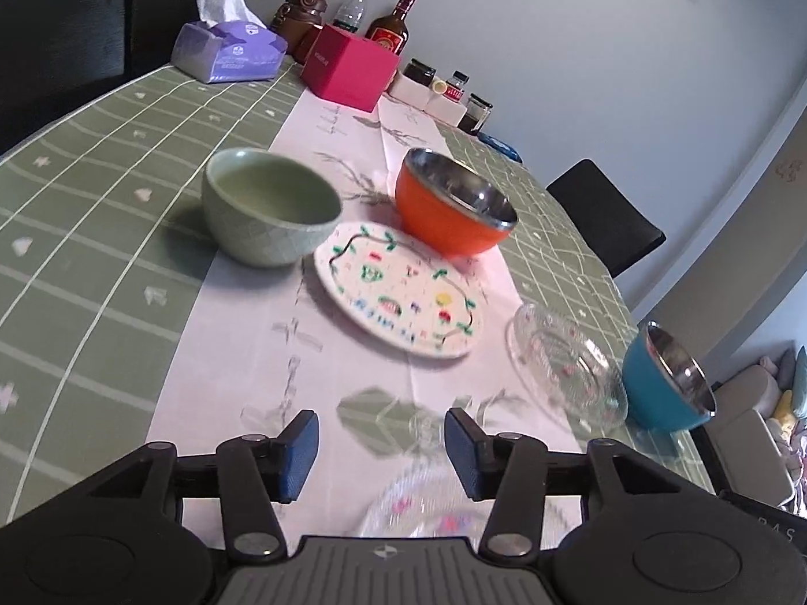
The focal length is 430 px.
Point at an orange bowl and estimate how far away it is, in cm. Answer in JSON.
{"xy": [447, 205], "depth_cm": 36.3}
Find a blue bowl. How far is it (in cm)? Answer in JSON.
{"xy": [669, 395], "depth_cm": 34.4}
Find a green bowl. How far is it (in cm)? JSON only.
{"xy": [265, 234], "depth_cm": 24.2}
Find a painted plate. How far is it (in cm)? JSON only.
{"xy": [387, 281], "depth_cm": 34.0}
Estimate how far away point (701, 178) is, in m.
1.161
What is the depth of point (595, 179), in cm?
91.0
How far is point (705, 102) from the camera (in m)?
0.979
